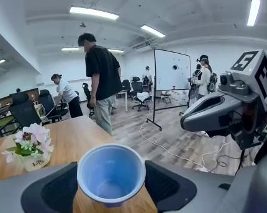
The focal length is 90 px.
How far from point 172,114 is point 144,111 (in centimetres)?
93.3

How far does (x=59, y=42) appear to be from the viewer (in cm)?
324.7

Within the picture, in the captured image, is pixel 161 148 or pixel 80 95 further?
pixel 80 95

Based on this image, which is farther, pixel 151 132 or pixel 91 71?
pixel 151 132

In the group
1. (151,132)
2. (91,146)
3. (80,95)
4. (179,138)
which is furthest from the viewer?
(80,95)

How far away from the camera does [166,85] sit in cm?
223.4

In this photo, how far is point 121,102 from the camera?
16.594 feet

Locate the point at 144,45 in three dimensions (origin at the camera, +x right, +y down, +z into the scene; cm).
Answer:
(72.8, -342.4, 501.0)

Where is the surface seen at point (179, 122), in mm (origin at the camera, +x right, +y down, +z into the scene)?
(1248, 400, 2513)

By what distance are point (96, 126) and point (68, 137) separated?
21.3 centimetres

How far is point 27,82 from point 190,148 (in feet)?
22.452

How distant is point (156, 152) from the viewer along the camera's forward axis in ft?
4.659

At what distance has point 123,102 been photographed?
5.050 metres

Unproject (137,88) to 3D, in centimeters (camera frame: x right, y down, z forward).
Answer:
(17.2, -74.1, 386.8)

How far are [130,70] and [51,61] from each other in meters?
4.844

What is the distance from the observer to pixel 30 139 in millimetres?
184

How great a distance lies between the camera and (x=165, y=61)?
6.885ft

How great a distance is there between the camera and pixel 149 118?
112.17 inches

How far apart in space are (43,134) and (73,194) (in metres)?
0.336

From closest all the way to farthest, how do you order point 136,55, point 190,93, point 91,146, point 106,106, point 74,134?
1. point 91,146
2. point 74,134
3. point 106,106
4. point 190,93
5. point 136,55

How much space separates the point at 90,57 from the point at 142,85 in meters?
2.966

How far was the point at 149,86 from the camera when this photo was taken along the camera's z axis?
4.058m

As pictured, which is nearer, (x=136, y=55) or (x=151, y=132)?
(x=151, y=132)
